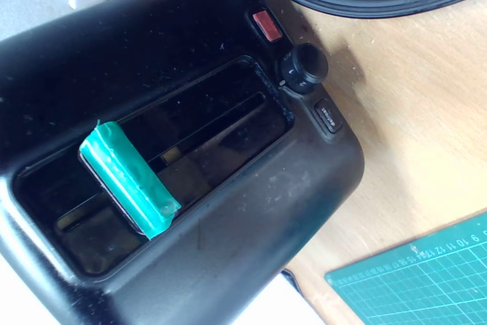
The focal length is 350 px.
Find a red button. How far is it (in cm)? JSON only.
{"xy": [267, 25], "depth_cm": 24.8}
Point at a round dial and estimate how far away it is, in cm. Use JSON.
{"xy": [306, 68], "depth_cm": 23.5}
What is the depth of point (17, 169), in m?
0.155
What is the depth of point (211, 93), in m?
0.214
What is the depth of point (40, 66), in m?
0.172
